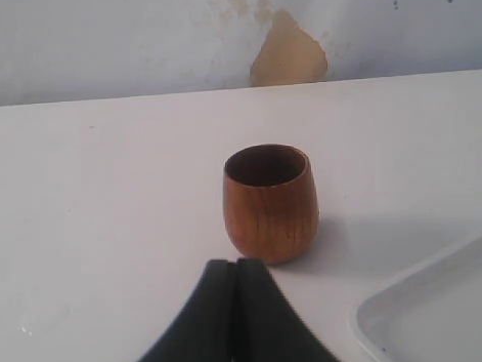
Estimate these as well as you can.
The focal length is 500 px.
How wide do my fingers need to spread to hold the wooden cup? Reply in plain English.
Side to side, the width of the wooden cup is about 7.1 cm.
Checking: how far is the wooden cup from my camera right now? Reply in plain English.
In this image, the depth of the wooden cup is roughly 35.9 cm.
